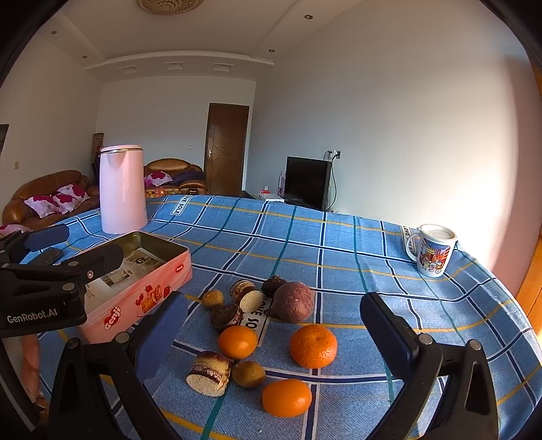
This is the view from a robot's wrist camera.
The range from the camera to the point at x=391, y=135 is 114 cm.
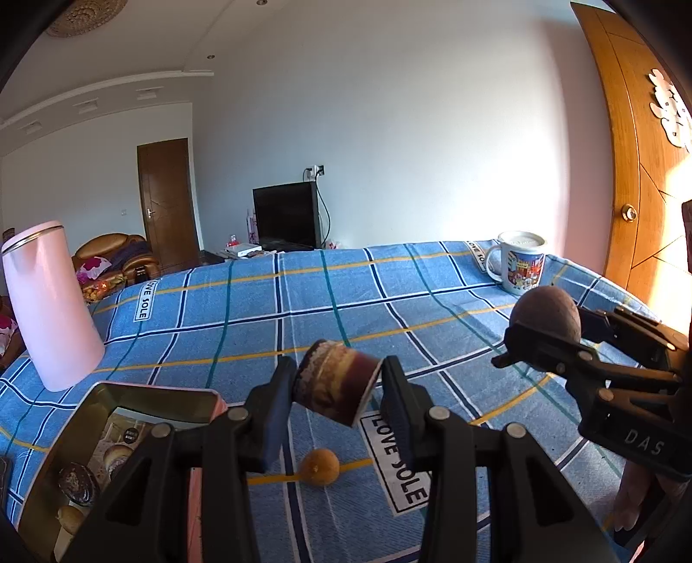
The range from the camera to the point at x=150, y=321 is 33 cm.
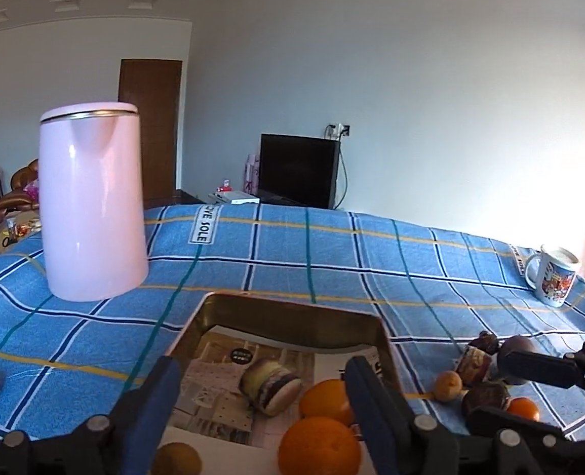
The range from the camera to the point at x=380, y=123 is 159 cm.
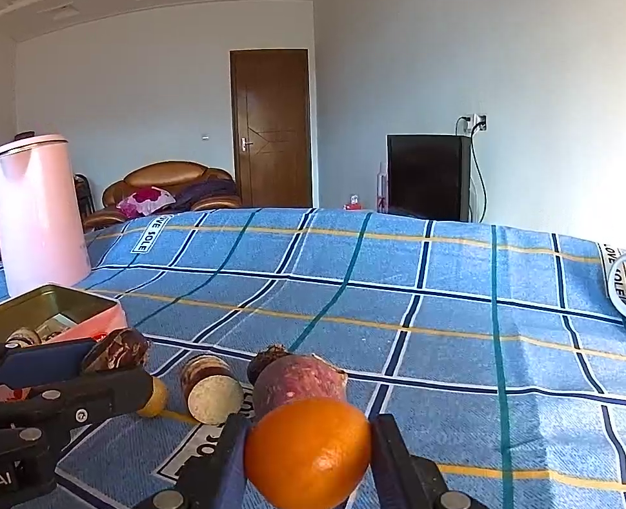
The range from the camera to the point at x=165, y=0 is 353 cm.
